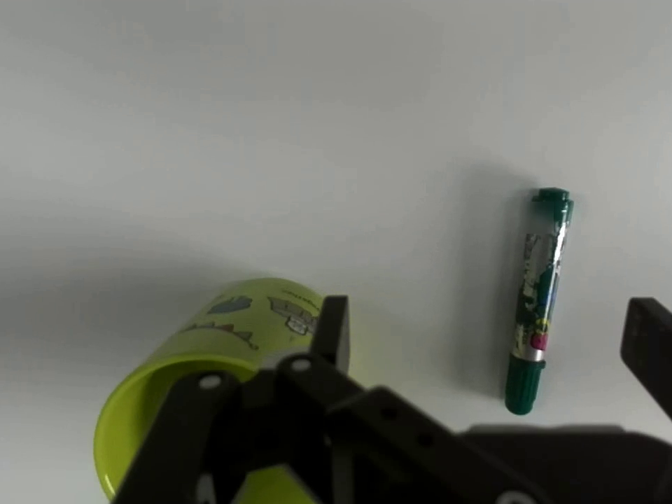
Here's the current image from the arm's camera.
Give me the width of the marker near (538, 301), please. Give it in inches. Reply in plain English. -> A grasp on the marker near (538, 301) requires a jaw opening of about 0.7 inches.
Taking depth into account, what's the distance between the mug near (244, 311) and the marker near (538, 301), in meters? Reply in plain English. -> Between the mug near (244, 311) and the marker near (538, 301), the distance is 0.140 meters.
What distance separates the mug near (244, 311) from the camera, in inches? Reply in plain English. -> The distance between the lens and the mug near (244, 311) is 8.4 inches.
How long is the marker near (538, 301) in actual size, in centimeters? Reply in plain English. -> Measured along its longest side, the marker near (538, 301) is about 12.1 centimeters.
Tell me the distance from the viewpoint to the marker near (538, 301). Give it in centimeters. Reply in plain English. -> Looking through the camera, the marker near (538, 301) is about 25.5 centimeters away.
